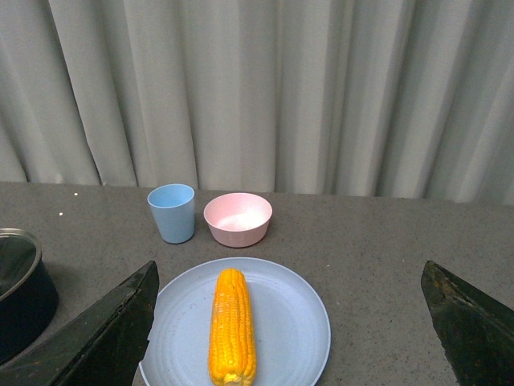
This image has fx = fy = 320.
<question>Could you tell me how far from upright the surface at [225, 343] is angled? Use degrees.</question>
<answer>~83°.</answer>
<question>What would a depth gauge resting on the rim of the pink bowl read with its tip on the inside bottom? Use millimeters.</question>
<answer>~39 mm.</answer>
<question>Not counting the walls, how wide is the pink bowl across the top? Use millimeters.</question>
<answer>~114 mm.</answer>
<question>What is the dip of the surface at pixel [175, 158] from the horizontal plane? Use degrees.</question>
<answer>~86°.</answer>
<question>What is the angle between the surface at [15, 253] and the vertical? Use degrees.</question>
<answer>~17°.</answer>
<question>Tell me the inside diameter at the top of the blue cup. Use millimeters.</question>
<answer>~73 mm.</answer>
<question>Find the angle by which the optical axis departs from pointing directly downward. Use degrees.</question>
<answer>~60°.</answer>
